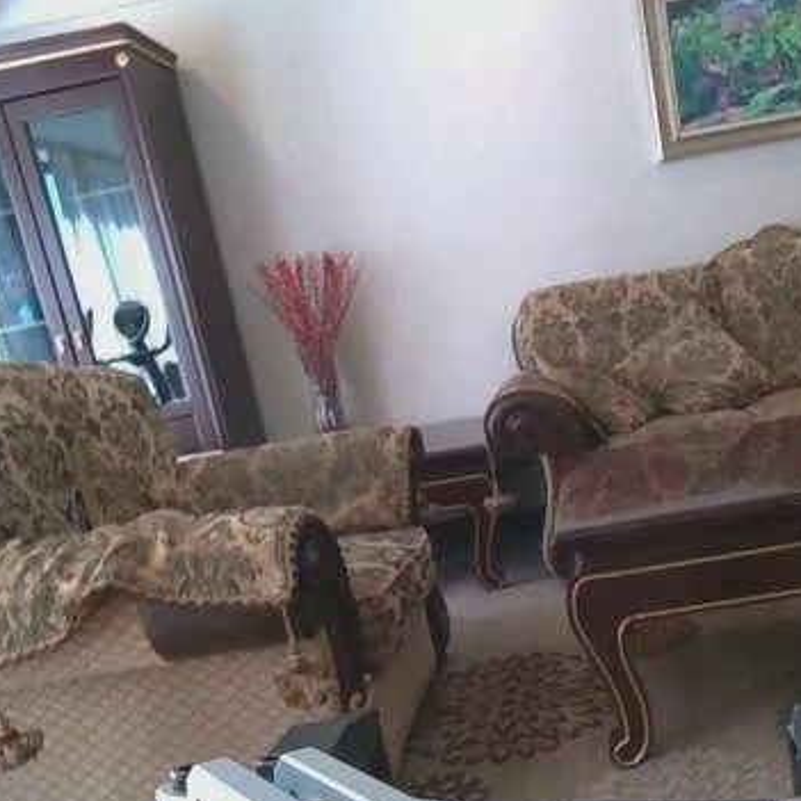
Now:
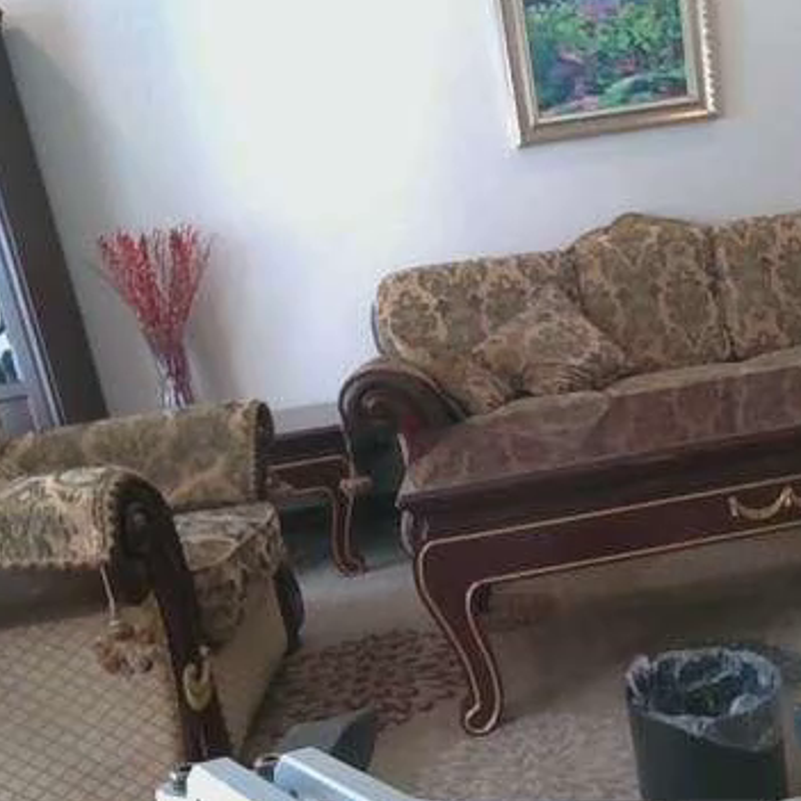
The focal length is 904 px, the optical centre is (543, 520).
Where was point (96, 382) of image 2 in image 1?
[254, 398]
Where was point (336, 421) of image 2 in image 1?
[481, 440]
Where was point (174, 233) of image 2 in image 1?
[327, 257]
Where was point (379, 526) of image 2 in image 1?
[521, 542]
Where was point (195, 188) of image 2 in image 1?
[347, 212]
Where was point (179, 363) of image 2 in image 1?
[330, 381]
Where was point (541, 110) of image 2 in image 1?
[684, 124]
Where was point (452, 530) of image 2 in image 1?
[604, 567]
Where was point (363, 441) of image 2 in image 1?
[507, 459]
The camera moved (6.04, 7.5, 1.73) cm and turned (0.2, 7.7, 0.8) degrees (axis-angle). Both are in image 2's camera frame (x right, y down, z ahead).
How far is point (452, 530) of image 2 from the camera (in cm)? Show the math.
Match in image 1: (604, 567)
Lens distortion: small
Corrected for the turn = (604, 567) rotated by (-0.2, -7.7, -0.8) degrees = (483, 570)
Shift in y = 570 - 530 = 40 px
Pixels from centre = 570 - 520 = 50 px
Depth = (focal length · move down - pixels from centre · move ahead) / shift = (904 · 7.5 - 50 · 1.73) / 40 = (6780 - 86.5) / 40 = 6693.5 / 40 = 167.3 cm
